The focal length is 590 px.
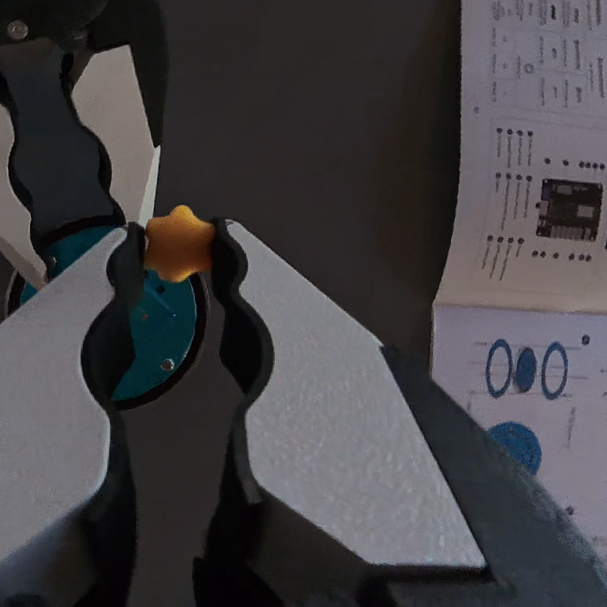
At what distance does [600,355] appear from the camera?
0.37m

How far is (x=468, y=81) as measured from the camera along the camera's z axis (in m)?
0.33

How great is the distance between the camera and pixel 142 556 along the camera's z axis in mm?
291

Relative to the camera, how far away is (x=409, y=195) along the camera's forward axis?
329mm

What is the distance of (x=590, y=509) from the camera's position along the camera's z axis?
1.236ft

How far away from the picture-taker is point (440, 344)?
1.114 ft
